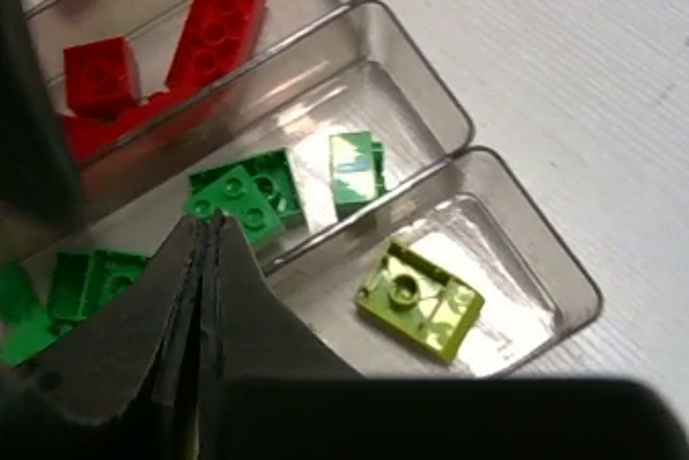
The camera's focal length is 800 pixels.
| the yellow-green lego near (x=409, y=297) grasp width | 2 inches. |
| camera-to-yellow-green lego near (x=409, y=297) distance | 14 inches. |
